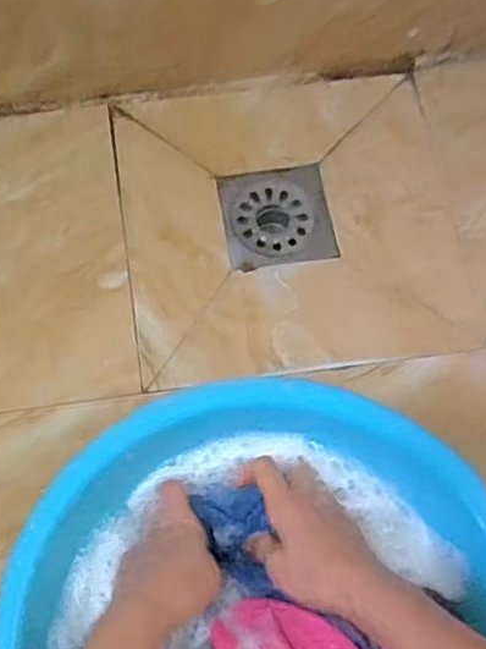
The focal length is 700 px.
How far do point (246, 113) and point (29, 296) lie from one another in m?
0.280

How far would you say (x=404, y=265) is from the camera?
658 millimetres

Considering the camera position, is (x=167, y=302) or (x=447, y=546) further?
(x=167, y=302)

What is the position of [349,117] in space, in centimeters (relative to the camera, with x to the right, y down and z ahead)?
(10.2, -19.7, 71.3)

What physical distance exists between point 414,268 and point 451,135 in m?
0.139

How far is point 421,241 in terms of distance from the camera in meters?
0.663

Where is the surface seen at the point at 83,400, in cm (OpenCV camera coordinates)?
(-13.4, 6.4, 58.0)

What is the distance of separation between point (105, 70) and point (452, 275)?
37.4 centimetres

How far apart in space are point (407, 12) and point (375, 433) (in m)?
0.406

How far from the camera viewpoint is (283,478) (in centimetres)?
50.1

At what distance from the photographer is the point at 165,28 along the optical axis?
651 millimetres

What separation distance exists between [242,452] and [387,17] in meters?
0.431

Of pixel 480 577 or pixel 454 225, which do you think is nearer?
pixel 480 577

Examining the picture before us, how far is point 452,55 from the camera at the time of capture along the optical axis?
0.734m

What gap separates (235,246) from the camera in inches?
25.79

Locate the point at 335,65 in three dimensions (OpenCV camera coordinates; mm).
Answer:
(89, -252, 730)

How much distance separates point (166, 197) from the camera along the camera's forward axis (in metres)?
0.668

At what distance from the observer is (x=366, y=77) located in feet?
2.410

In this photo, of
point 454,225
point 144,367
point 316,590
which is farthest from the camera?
point 454,225

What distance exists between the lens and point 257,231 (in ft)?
2.189

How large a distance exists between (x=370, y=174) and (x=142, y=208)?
0.718ft

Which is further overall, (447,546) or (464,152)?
(464,152)

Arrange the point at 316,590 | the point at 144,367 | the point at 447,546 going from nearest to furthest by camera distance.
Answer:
the point at 316,590 → the point at 447,546 → the point at 144,367
